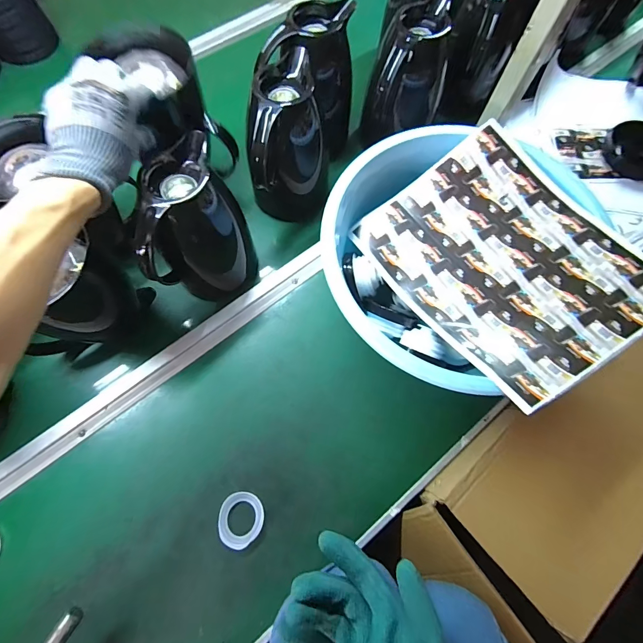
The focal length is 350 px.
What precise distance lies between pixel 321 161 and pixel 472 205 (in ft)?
0.764

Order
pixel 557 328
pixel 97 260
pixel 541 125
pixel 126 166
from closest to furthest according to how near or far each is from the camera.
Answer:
pixel 126 166 < pixel 557 328 < pixel 97 260 < pixel 541 125

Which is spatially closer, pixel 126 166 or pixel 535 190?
pixel 126 166

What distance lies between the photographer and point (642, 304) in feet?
1.362

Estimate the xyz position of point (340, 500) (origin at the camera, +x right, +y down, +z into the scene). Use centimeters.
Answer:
(2.5, 23.8, 47.4)

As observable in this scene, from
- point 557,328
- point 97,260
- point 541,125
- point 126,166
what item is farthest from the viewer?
point 541,125

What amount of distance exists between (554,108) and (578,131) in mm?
69

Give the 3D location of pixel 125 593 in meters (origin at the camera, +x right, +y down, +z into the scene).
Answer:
(-0.232, 0.322, 0.421)

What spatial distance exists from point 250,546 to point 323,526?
9.3 cm

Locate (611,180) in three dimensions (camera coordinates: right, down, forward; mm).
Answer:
(544, -265, 666)

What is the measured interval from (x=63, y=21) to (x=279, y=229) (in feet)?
2.185

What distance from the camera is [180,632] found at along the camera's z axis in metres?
0.413

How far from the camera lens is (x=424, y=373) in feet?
1.294

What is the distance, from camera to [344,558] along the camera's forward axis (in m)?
0.317

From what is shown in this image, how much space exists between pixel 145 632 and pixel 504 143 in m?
0.770

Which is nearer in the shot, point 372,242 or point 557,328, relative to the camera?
point 557,328

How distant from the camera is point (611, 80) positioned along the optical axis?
2.475ft

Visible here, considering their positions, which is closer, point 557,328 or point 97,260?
point 557,328

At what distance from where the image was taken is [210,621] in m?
0.417

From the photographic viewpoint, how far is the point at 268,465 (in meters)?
0.476

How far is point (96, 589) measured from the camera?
0.422 metres

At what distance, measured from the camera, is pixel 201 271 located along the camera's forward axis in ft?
1.638

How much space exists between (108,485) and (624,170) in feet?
3.337
